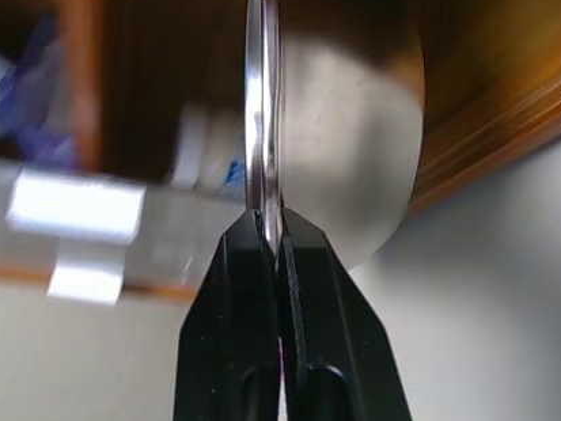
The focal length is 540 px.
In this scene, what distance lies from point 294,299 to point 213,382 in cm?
1.8

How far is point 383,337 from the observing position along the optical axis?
76mm

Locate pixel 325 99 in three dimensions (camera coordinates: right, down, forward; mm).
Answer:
(10, -25, 121)

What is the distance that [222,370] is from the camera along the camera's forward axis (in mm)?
70

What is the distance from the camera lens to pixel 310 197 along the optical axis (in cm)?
12.2

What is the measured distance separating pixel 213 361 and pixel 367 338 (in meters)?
0.021

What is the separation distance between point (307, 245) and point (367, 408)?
31 millimetres

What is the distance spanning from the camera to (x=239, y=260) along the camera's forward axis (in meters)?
0.088

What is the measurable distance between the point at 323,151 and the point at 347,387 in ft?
0.210

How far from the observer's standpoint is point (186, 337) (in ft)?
0.248

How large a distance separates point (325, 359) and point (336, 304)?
1.0 cm

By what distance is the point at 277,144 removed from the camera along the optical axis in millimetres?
98

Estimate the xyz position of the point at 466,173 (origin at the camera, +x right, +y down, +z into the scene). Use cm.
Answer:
(8.1, -1.7, 24.2)

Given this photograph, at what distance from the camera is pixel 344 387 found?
0.069 meters

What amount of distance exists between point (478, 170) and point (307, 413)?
19.0 centimetres

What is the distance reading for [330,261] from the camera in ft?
0.289

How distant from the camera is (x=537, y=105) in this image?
0.666ft

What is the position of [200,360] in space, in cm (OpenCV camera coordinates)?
(-1.1, 2.0, 7.1)
